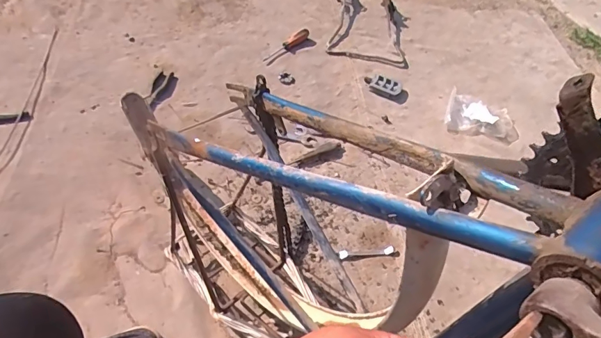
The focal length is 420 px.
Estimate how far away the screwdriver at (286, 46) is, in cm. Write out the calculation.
Opposite edges: (263, 61), (308, 30)
Actual size across the view ≈ 16.7 cm
Size in the image = √((308 − 263)² + (61 − 30)²) = 55 px
Depth = focal length × actual size / size in the image = 420 × 16.7 / 55 = 127.5 cm
